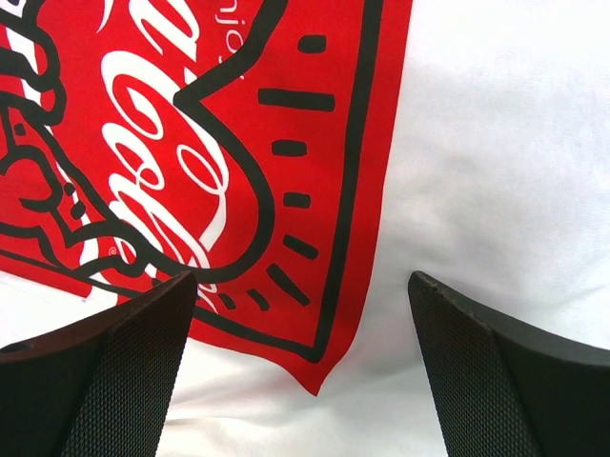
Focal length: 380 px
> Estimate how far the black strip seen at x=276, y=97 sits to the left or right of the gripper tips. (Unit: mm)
10 mm left.
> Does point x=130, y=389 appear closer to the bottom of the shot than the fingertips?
Yes.
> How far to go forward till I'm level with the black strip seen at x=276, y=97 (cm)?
Roughly 5.7 cm.
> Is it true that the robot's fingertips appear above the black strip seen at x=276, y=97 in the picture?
No.
